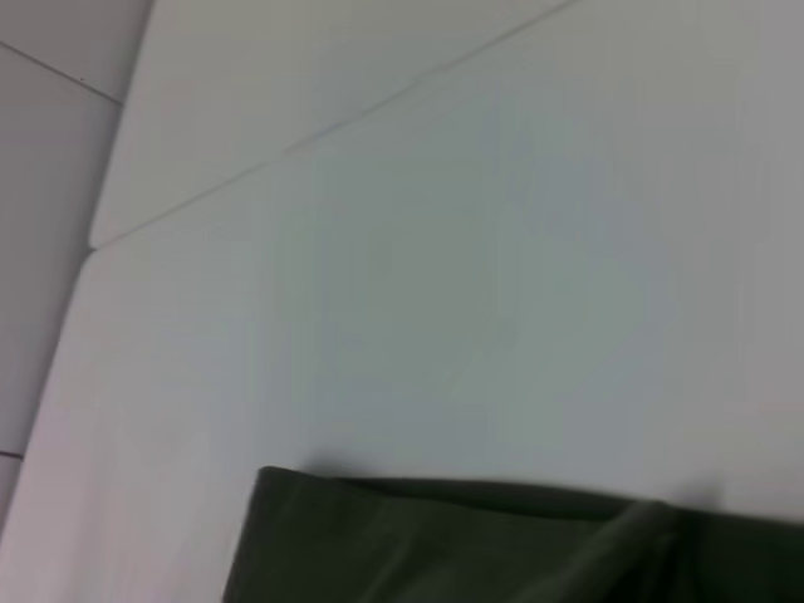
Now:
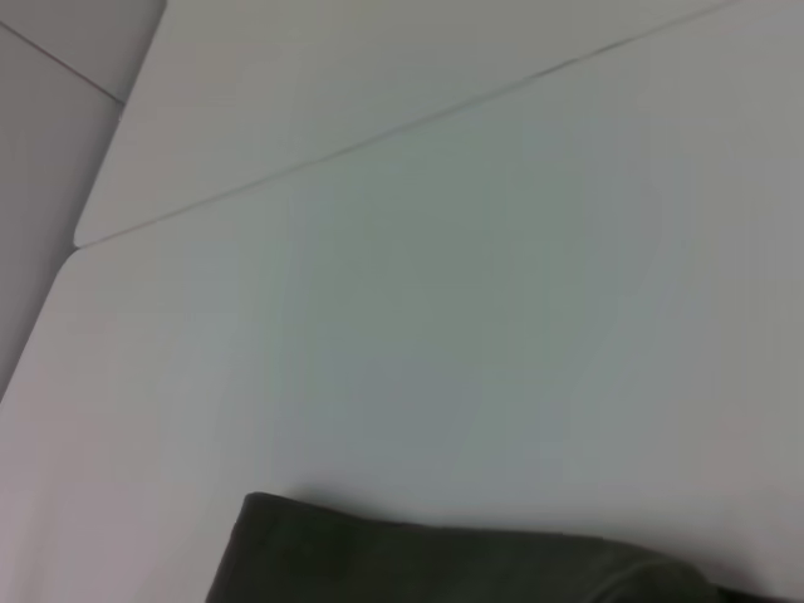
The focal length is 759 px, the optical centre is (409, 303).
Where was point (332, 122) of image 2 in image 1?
[316, 108]
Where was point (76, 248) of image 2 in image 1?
[92, 249]
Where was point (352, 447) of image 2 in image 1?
[355, 418]
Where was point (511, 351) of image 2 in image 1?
[490, 315]
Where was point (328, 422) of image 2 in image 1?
[332, 396]
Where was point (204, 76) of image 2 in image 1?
[194, 71]
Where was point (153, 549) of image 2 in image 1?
[187, 527]
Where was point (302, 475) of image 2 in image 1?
[312, 447]
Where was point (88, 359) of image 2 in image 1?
[113, 356]
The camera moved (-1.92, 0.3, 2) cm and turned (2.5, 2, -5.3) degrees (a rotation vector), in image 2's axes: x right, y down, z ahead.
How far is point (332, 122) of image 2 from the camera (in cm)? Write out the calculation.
Same point in image 1: (316, 108)
Lens distortion: small
Without the rotation = (316, 108) rotated by (-2.5, -2, 5.3) degrees = (307, 133)
Shift in x = 307 - 332 = -25 px
Pixels from centre = 307 - 409 = -102 px
Depth = (focal length * move right - pixels from centre * move ahead) / shift = (759 * (-1.92) - (-102) * 2) / (-25) = (-1457.28 - (-204)) / (-25) = -1253.28 / (-25) = 50.1 cm
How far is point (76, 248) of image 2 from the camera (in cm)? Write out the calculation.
Same point in image 1: (92, 249)
Lens distortion: small
Without the rotation = (92, 249) rotated by (-2.5, -2, 5.3) degrees = (66, 251)
Shift in x = 66 - 76 = -10 px
Pixels from centre = 66 - 409 = -343 px
Depth = (focal length * move right - pixels from centre * move ahead) / shift = (759 * (-1.92) - (-343) * 2) / (-10) = (-1457.28 - (-686)) / (-10) = -771.28 / (-10) = 77.1 cm
